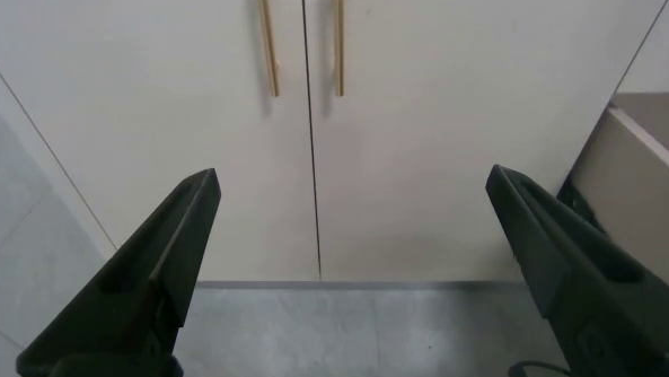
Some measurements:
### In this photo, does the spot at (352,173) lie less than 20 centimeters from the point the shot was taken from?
no

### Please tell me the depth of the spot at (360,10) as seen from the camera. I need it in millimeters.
roughly 403 millimeters

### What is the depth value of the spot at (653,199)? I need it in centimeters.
roughly 46.1 centimeters

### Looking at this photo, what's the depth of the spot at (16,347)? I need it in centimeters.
roughly 49.6 centimeters

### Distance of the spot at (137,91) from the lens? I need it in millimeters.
roughly 466 millimeters

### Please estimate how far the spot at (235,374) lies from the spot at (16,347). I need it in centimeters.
roughly 36.0 centimeters

